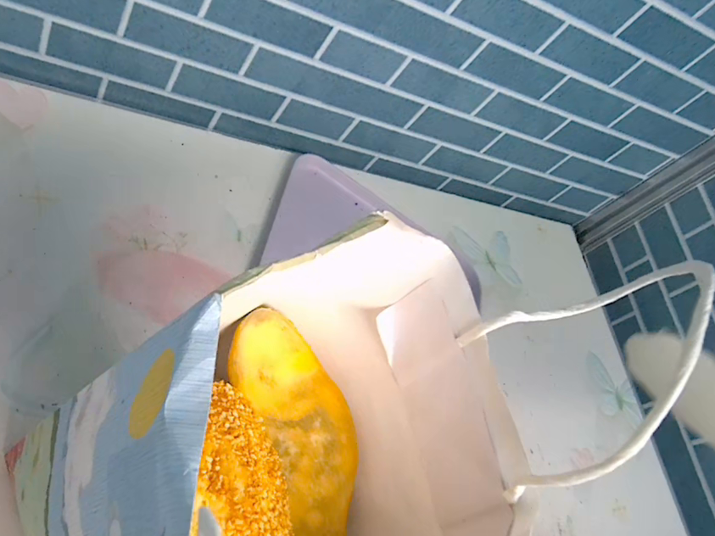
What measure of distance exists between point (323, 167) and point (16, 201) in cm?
33.3

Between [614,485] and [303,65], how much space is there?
588 mm

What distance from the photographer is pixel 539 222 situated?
0.940m

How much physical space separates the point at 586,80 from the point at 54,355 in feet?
2.090

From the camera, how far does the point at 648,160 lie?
946 mm

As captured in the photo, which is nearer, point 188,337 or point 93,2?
point 188,337

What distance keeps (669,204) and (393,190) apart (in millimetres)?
450

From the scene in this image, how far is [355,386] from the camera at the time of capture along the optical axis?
0.839 feet

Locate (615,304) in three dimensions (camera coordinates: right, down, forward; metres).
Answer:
(0.371, 0.064, 1.006)

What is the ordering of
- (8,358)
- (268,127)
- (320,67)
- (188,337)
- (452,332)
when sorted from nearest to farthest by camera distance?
(188,337)
(452,332)
(8,358)
(320,67)
(268,127)

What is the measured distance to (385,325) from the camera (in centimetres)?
25.3

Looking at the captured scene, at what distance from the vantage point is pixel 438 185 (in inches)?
33.55

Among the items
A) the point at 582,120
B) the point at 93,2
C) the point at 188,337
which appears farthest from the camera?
the point at 582,120

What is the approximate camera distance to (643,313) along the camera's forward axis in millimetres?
978

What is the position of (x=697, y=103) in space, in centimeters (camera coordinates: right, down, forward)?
(38.3, -16.8, 86.2)

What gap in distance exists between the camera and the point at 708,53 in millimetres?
786

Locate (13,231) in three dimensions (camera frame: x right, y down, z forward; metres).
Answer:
(-0.281, -0.032, 0.429)

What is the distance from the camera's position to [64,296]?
429 millimetres

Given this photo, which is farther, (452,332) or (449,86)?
(449,86)

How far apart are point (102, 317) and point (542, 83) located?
54.0 cm

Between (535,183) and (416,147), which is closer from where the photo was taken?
(416,147)

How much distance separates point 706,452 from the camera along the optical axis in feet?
2.865

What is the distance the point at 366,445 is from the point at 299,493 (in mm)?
36
